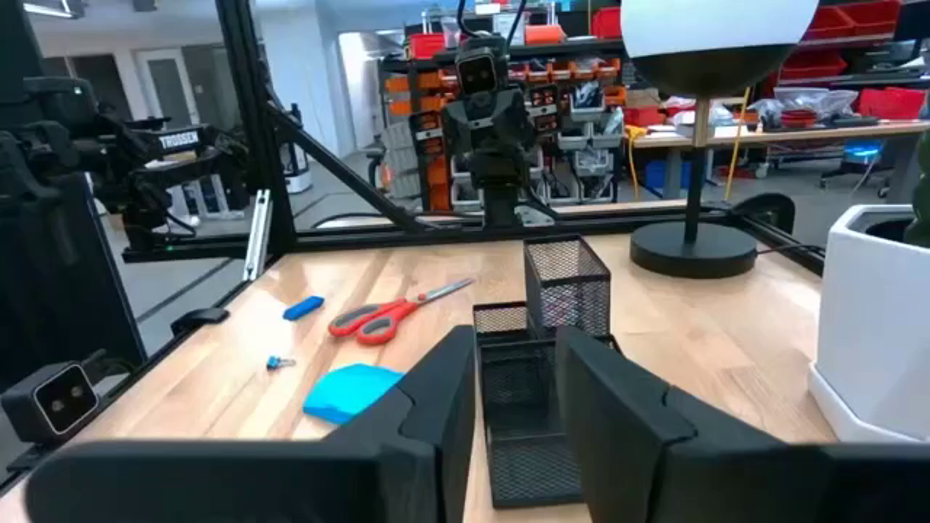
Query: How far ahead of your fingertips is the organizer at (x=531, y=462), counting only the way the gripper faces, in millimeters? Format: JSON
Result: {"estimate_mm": 145}
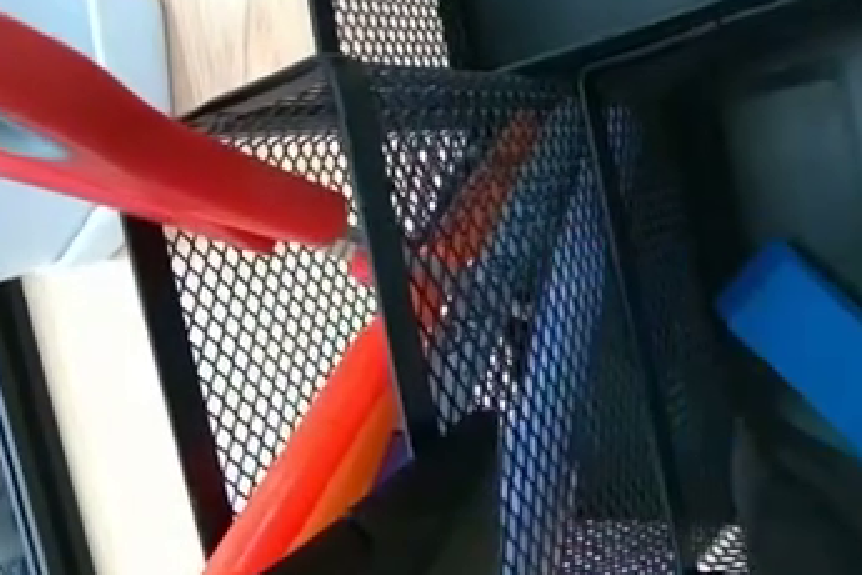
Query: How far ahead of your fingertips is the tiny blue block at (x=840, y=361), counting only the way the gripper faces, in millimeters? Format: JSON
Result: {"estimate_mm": 49}
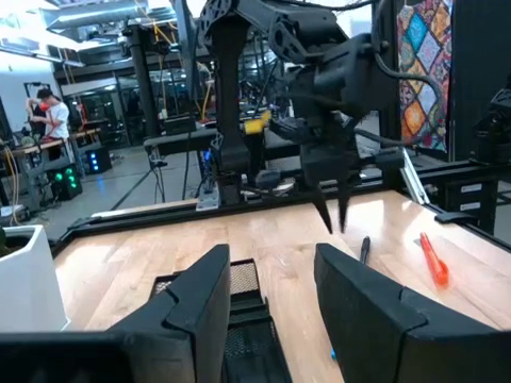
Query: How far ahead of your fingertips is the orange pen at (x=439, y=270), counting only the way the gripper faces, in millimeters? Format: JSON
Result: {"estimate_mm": 271}
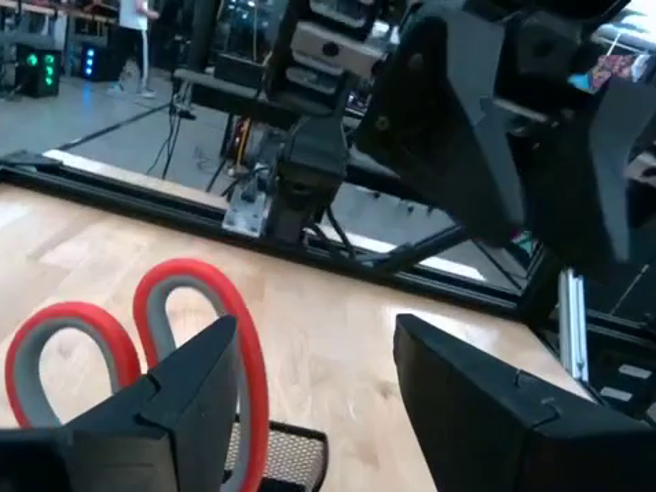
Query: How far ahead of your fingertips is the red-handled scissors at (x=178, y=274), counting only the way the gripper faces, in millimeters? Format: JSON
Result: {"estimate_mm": 16}
